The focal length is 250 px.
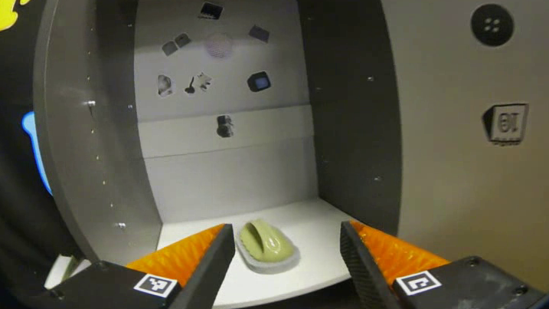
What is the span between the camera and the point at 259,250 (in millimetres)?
337

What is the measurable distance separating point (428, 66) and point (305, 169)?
0.38 metres

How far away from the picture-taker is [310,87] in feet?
1.64

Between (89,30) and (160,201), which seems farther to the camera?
(160,201)

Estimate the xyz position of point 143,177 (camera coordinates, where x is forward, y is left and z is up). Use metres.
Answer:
(0.396, 0.233, -0.056)

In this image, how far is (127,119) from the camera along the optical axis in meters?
0.34

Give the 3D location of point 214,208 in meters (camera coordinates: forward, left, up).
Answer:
(0.494, 0.125, -0.133)

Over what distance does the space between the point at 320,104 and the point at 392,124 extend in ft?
0.68

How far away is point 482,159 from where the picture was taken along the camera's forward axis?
167 millimetres

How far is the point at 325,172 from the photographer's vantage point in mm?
513

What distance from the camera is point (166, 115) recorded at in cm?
43.0

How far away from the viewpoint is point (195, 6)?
397 millimetres

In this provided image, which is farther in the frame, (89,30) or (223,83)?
(223,83)

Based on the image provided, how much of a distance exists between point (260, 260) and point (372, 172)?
221mm

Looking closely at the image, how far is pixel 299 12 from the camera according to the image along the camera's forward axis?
1.508ft

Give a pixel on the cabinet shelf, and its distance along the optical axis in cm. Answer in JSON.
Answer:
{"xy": [302, 283], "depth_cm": 27.6}

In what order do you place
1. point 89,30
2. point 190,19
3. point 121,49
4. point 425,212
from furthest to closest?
point 190,19 → point 121,49 → point 425,212 → point 89,30

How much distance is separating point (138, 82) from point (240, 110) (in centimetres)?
21.4
